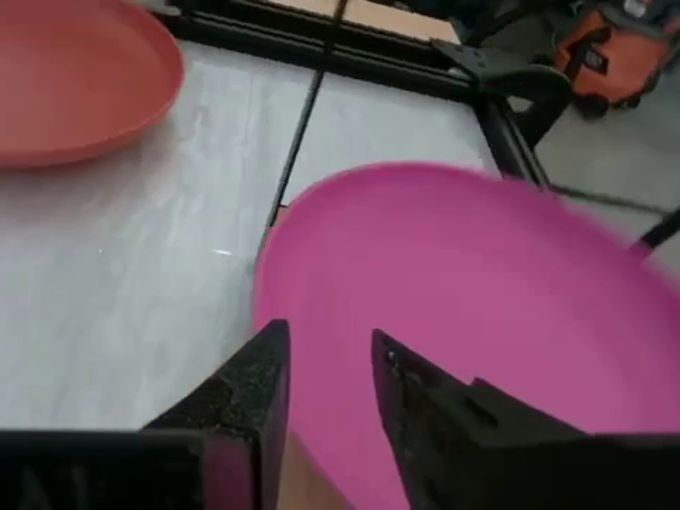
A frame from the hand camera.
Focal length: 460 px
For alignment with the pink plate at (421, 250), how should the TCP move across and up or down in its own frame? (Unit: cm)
7.2 cm to the right and 3.4 cm down
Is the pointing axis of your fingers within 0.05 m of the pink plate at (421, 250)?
no
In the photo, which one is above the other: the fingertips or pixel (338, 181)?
pixel (338, 181)
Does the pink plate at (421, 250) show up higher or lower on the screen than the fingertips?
higher
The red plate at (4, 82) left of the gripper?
yes
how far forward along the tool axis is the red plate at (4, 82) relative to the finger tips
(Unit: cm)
approximately 23.4 cm
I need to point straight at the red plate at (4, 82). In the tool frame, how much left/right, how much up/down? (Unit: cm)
19.7 cm to the left and 5.9 cm up
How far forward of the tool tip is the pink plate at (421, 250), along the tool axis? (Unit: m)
approximately 0.156 m
